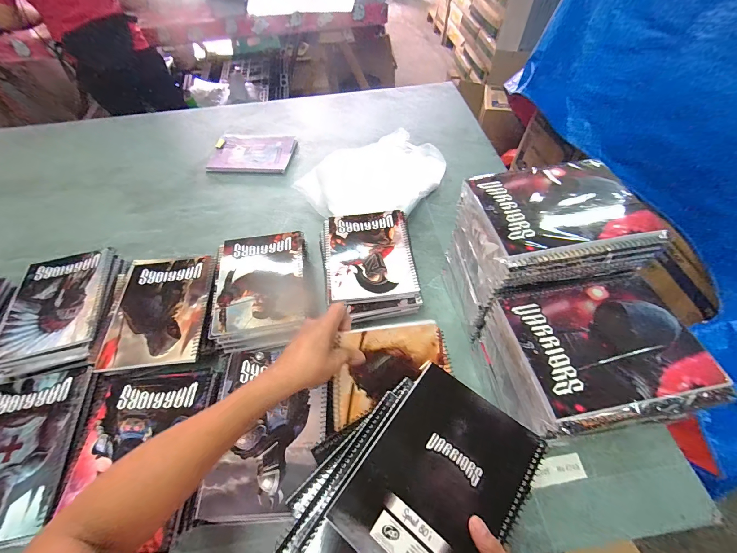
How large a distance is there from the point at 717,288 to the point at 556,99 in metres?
0.715

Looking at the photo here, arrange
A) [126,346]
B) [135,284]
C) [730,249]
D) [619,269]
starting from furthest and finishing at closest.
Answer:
1. [730,249]
2. [135,284]
3. [126,346]
4. [619,269]

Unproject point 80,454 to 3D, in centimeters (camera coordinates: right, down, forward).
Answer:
(-37.5, 23.1, 41.4)

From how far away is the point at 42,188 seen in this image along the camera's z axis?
0.906 meters

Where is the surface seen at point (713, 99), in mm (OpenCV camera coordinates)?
(818, -419, 754)

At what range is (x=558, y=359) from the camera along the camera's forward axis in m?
0.351

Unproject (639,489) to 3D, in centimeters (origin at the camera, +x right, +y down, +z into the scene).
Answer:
(36.2, 28.5, 42.6)

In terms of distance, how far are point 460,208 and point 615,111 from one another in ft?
2.815

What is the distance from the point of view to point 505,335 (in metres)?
0.393

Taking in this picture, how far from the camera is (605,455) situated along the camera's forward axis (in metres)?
0.450

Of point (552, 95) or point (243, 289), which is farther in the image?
point (552, 95)

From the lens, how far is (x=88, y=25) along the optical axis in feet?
5.103

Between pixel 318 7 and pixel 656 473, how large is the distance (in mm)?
2352

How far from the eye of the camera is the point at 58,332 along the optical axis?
1.715 ft

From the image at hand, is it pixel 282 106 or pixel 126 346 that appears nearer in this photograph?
pixel 126 346

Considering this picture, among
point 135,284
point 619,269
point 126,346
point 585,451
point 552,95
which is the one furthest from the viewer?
point 552,95

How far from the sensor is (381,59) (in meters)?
2.451

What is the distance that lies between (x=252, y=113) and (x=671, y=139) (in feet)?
4.007

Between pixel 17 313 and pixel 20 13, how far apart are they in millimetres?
1683

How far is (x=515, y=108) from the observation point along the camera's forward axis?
1.605 m

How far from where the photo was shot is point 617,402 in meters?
0.327

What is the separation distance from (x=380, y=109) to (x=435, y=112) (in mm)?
185

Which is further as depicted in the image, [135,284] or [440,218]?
[440,218]
